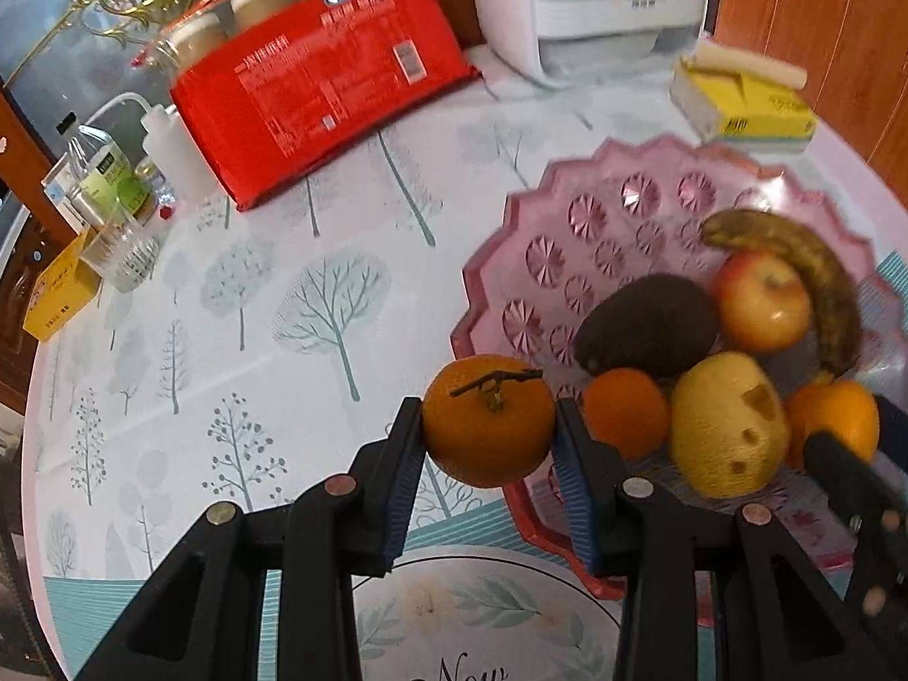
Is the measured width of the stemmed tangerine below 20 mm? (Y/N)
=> N
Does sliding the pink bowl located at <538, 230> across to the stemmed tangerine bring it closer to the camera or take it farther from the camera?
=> closer
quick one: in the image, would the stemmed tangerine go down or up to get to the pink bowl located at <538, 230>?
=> up
